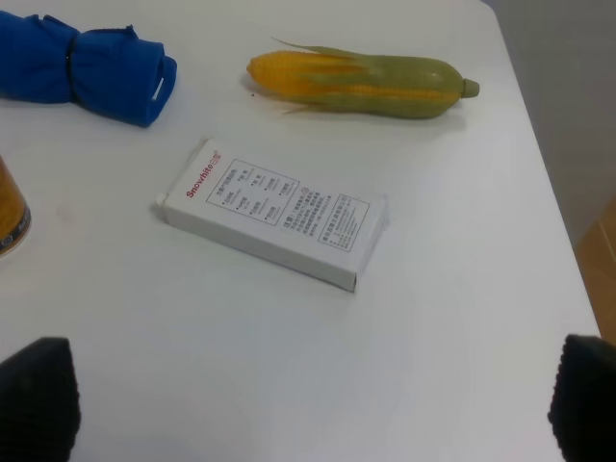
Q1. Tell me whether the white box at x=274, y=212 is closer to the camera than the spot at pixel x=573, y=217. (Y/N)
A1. Y

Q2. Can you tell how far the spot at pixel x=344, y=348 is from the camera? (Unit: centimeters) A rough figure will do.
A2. Approximately 39cm

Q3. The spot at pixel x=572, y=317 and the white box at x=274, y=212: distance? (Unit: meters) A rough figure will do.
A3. Approximately 0.23m

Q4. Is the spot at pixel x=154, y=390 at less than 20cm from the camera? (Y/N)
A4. N

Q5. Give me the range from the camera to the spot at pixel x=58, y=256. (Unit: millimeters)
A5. Approximately 427mm

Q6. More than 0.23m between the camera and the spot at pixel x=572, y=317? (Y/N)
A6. Y

